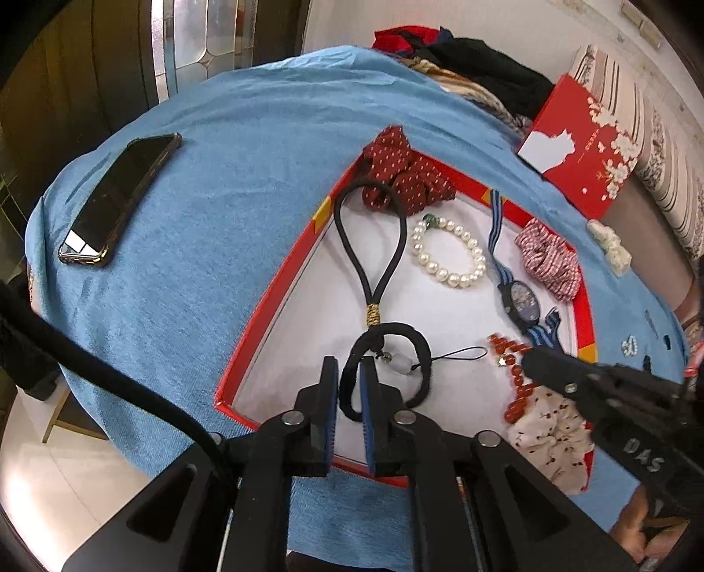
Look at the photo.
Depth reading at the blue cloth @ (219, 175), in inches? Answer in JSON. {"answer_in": 7.7}
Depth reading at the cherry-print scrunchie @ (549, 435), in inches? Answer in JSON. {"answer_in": 4.7}
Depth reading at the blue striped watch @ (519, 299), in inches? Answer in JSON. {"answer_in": 7.3}
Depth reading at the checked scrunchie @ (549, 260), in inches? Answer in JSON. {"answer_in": 7.8}
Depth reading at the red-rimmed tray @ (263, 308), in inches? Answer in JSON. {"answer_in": 5.0}
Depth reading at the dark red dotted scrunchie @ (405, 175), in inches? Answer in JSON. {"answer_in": 7.6}
